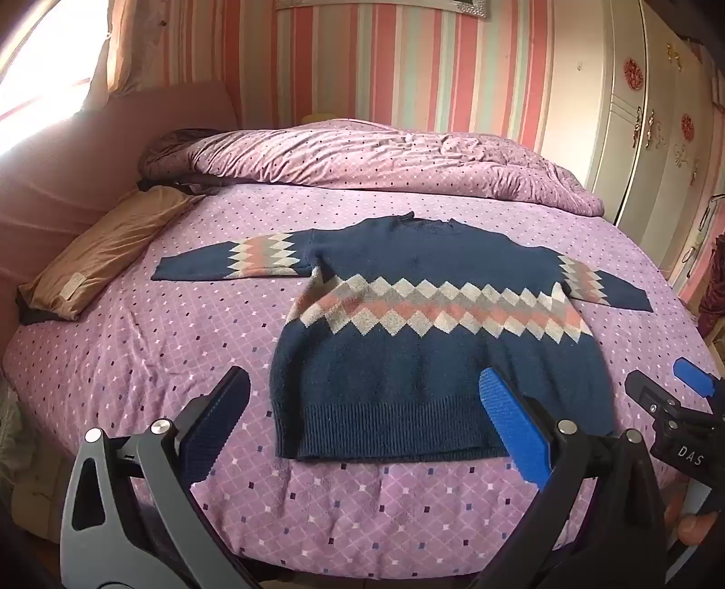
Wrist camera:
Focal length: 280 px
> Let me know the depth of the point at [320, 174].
It's about 89.4cm away.
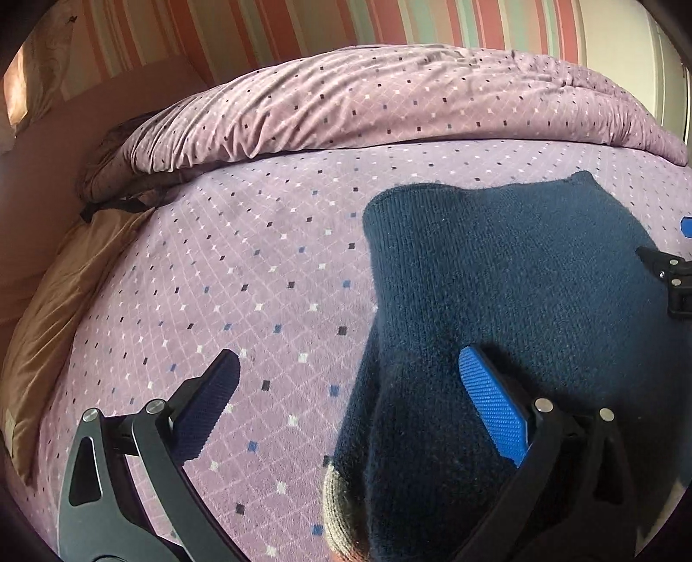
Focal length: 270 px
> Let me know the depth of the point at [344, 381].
It's about 17.2cm away.
